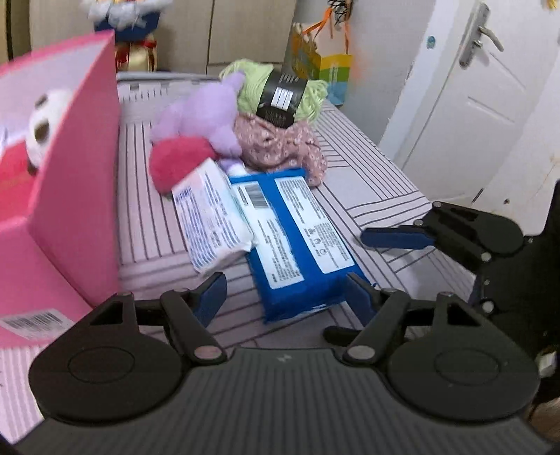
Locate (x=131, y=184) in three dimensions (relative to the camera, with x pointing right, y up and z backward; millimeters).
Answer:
(-134, 27, -204)

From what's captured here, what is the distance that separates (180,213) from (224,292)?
0.240 ft

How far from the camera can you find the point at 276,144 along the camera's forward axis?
0.226 meters

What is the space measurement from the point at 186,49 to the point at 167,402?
105.0 cm

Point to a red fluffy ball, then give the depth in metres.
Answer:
[174,164], 0.191 metres

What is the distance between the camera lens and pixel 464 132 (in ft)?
2.392

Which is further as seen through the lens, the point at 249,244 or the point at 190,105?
the point at 190,105

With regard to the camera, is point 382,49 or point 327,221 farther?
point 382,49

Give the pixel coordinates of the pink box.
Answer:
(70, 174)

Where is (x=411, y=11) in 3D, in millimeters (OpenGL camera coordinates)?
(317, 505, -436)

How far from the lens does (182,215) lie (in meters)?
0.177

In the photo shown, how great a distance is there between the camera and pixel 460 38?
442 millimetres

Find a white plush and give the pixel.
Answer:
(46,122)

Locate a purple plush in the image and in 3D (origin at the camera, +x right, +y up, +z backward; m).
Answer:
(207, 118), at (-0.068, 0.087, -0.218)

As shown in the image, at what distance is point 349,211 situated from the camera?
0.240m

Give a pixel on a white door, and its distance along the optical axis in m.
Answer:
[472, 104], 0.637 m

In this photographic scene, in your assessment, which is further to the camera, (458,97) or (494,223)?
(458,97)

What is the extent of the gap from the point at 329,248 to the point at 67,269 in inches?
6.23

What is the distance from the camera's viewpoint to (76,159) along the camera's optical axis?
0.094m

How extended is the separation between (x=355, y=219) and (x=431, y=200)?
97.4cm

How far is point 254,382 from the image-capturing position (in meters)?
0.047

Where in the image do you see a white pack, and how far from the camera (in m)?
(209, 224), 0.162 m

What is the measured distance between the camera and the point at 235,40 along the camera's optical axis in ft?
2.787
